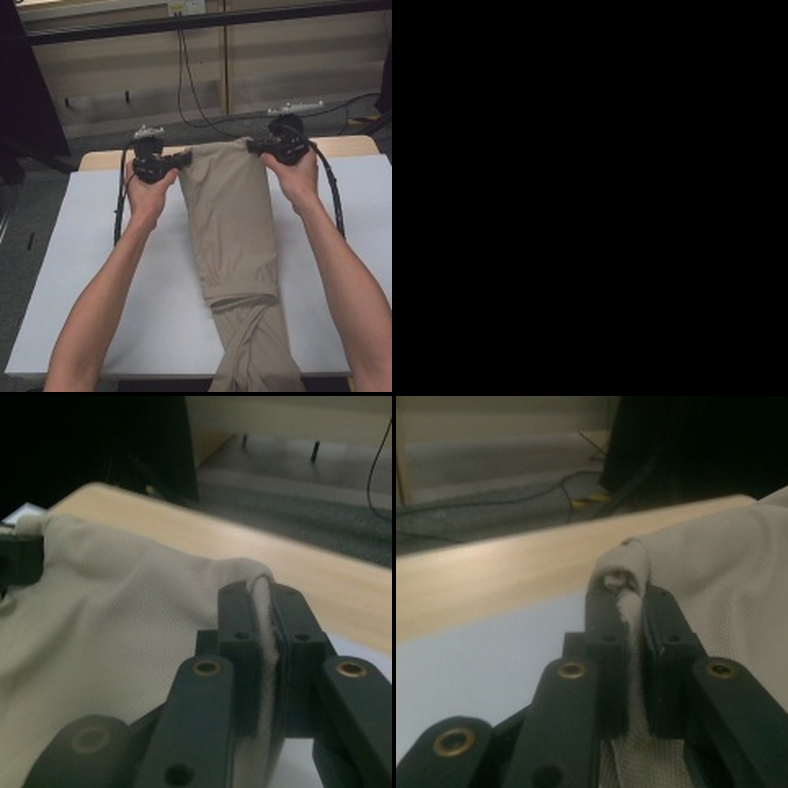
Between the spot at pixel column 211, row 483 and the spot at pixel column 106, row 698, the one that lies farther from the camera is the spot at pixel column 211, row 483.
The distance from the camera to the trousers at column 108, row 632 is 0.167 m.
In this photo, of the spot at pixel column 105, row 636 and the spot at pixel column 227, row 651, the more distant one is the spot at pixel column 105, row 636.
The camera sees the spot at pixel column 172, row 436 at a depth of 1.207 m.
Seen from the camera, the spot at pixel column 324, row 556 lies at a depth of 0.346 m.
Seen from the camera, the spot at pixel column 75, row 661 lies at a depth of 0.168 m.
